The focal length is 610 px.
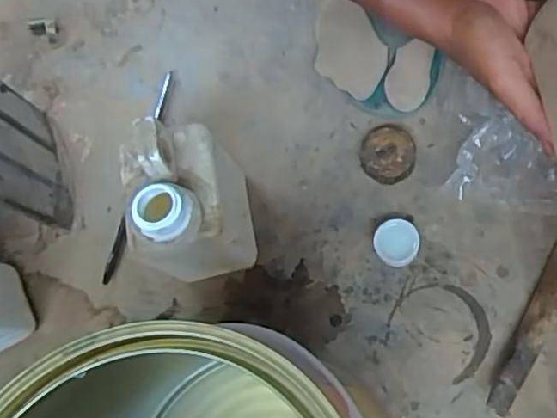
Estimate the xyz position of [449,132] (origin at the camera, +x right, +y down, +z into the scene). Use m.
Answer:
(0.143, -0.064, 0.488)

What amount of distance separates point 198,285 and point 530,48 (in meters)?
0.31

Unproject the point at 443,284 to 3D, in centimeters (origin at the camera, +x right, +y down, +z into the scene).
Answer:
(13.1, 5.9, 46.6)

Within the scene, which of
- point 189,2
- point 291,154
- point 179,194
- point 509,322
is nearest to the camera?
point 179,194

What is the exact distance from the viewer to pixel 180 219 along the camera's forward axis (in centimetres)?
39.4

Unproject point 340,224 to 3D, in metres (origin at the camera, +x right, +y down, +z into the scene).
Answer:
(0.053, 0.012, 0.495)

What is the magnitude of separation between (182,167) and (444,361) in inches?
9.24

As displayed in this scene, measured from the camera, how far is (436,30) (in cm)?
39.9

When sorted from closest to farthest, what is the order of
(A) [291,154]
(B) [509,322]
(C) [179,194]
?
(C) [179,194] < (B) [509,322] < (A) [291,154]

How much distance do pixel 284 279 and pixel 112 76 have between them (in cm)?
24.3

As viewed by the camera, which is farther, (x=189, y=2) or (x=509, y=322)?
(x=189, y=2)

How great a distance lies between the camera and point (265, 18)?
0.57 meters

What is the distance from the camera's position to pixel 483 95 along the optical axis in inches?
17.76

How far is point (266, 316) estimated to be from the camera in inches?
19.13

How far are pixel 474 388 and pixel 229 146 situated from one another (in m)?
0.28

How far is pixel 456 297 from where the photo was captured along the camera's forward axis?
462mm

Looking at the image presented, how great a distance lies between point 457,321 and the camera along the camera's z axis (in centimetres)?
45.6

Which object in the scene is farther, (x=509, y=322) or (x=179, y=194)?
(x=509, y=322)

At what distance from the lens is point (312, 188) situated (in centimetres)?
51.3

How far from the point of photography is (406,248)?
1.523 feet

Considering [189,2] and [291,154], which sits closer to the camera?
[291,154]

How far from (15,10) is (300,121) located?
29.8 cm

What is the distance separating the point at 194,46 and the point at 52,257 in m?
0.22
